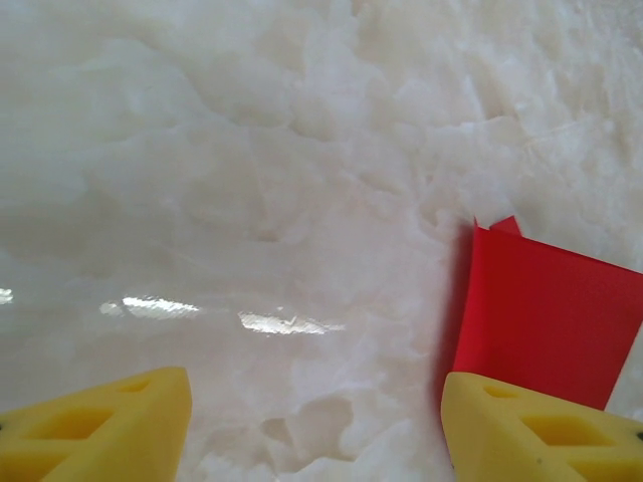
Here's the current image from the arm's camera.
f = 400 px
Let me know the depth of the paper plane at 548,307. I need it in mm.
202
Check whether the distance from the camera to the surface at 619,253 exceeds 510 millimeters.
Nope
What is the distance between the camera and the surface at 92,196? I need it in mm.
117
